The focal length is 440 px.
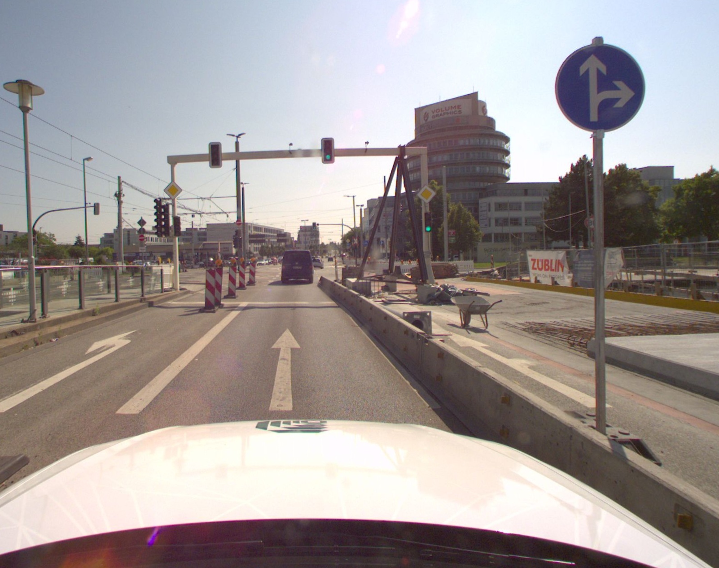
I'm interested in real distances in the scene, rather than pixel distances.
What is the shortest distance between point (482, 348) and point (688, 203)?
88514mm

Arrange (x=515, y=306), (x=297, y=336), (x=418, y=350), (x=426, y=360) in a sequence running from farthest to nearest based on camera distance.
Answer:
1. (x=515, y=306)
2. (x=297, y=336)
3. (x=418, y=350)
4. (x=426, y=360)

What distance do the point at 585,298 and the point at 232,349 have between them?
12056 mm

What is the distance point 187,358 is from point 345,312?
19.8ft

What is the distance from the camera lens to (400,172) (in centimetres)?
1892

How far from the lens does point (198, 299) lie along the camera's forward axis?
49.2 feet

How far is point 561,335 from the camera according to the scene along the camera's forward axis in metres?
9.21

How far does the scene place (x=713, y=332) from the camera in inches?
307

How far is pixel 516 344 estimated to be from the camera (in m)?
8.40

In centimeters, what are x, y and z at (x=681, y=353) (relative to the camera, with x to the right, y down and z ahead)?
(405, 86, 651)

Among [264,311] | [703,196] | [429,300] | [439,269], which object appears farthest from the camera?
[703,196]

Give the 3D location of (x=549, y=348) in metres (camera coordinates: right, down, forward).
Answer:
(3.10, 1.05, 8.12)

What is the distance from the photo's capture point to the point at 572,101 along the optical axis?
3213 mm

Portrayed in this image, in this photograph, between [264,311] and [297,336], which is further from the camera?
[264,311]

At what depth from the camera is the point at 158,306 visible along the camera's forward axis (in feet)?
41.5

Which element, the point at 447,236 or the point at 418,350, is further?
the point at 447,236

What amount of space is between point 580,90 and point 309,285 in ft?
68.5

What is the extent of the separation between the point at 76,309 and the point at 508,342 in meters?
9.25

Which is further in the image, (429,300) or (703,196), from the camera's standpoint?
(703,196)

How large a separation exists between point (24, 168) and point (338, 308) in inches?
337

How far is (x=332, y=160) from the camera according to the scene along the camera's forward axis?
58.3 ft

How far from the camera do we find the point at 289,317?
10.8m

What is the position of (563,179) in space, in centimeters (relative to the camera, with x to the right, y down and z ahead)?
(2810, -1480, 6681)
